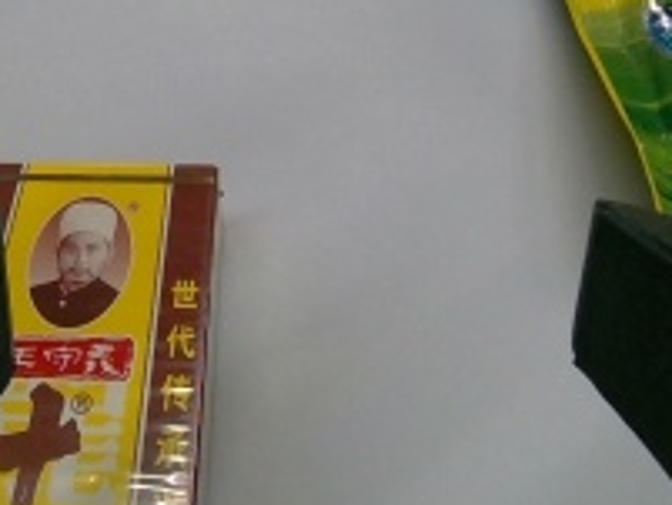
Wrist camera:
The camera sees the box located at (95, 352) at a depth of 14.3 cm.
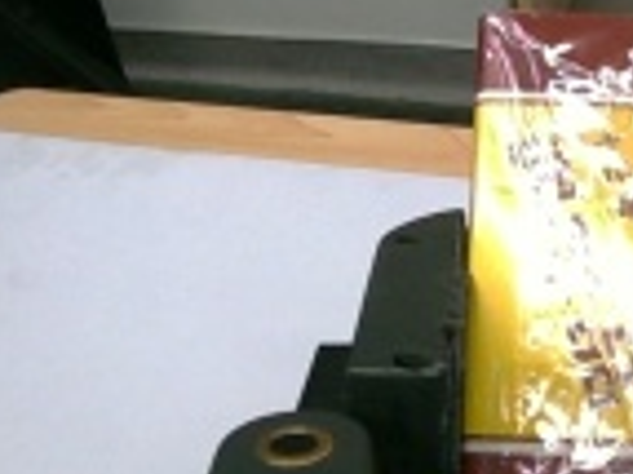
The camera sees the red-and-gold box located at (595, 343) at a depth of 9.0 cm.
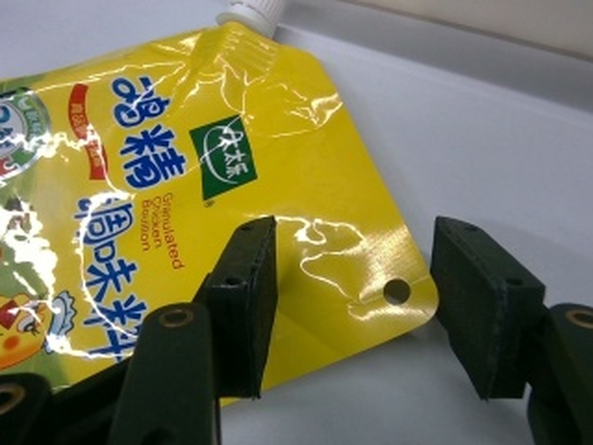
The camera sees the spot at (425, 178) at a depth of 12.7 cm.
